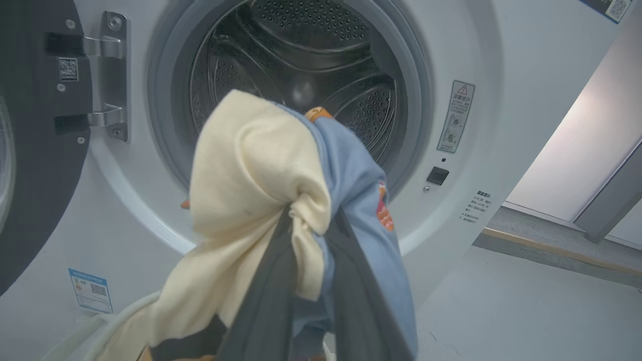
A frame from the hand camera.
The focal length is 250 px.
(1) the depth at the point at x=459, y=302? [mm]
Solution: Roughly 820 mm.
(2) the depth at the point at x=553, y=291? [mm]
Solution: Roughly 1026 mm.
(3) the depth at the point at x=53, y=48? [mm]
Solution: Roughly 191 mm.
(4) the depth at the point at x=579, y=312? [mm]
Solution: Roughly 939 mm.
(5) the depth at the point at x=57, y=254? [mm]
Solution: Roughly 370 mm.
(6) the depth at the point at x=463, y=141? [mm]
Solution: Roughly 295 mm.
